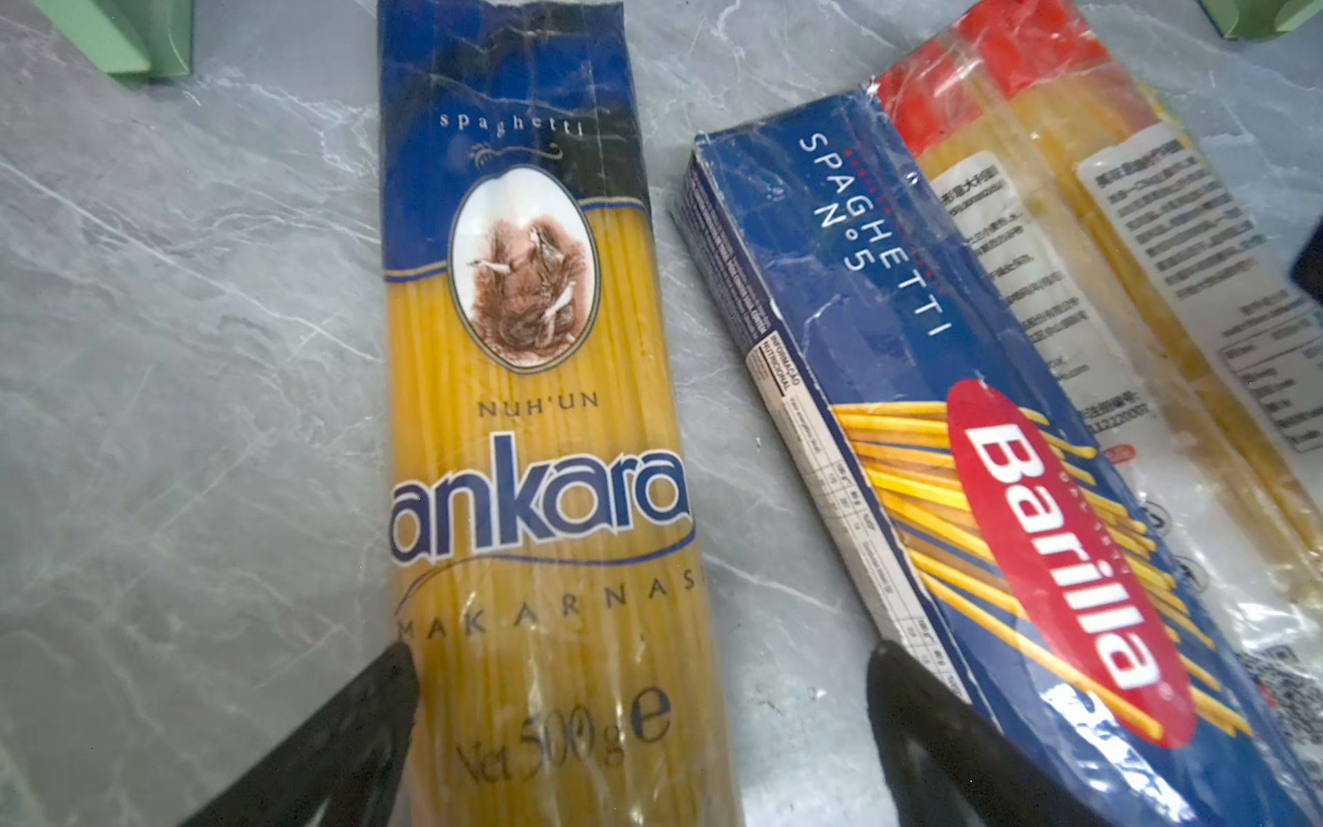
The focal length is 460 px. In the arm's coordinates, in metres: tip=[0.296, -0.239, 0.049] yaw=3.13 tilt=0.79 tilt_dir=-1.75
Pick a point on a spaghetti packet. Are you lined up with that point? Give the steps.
Spaghetti packet: at (553, 621)
Spot straight below the gripper: (636, 667)
Gap right in the picture ≈ -0.018 m
Gap up in the picture ≈ 0.009 m
Picture right, in the arm's axes = (cos(yaw), sin(yaw)) = (cos(3.13), sin(3.13)) = (-1.000, 0.012)
Picture up, in the arm's axes = (-sin(yaw), cos(yaw)) = (-0.012, -1.000)
Move = gap right · picture right + gap up · picture up = -0.018 · (-1.000, 0.012) + 0.009 · (-0.012, -1.000) = (0.018, -0.009) m
New position = tip + move = (0.296, -0.239) + (0.018, -0.009) = (0.314, -0.248) m
Length of the move = √(0.018² + (-0.009)²) = 0.02012 m
Lined up (within 0.02 m)? 0.02012 ≥ 0.02, so no
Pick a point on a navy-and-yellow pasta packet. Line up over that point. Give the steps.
Navy-and-yellow pasta packet: at (1003, 549)
Spot straight below the gripper: (636, 667)
Gap right in the picture ≈ 0.086 m
Gap up in the picture ≈ 0.022 m
Picture right, in the arm's axes = (cos(yaw), sin(yaw)) = (cos(3.13), sin(3.13)) = (-1.000, 0.012)
Picture up, in the arm's axes = (-sin(yaw), cos(yaw)) = (-0.012, -1.000)
Move = gap right · picture right + gap up · picture up = 0.086 · (-1.000, 0.012) + 0.022 · (-0.012, -1.000) = (-0.086, -0.021) m
New position = tip + move = (0.296, -0.239) + (-0.086, -0.021) = (0.210, -0.260) m
Length of the move = √((-0.086)² + (-0.021)²) = 0.089 m
Lined up before the move (within 0.02 m)? 0.089 ≥ 0.02, so no
